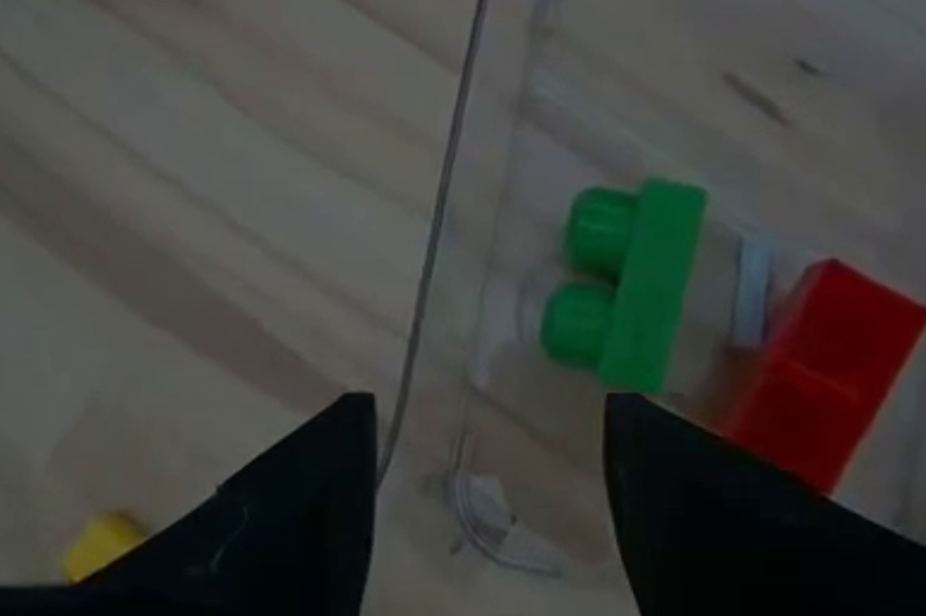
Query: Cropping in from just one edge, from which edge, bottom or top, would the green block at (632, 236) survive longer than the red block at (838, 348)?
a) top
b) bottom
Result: b) bottom
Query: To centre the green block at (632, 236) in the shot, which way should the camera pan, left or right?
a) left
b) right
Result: b) right
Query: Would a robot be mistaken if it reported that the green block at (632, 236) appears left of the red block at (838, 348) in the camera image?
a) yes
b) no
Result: b) no
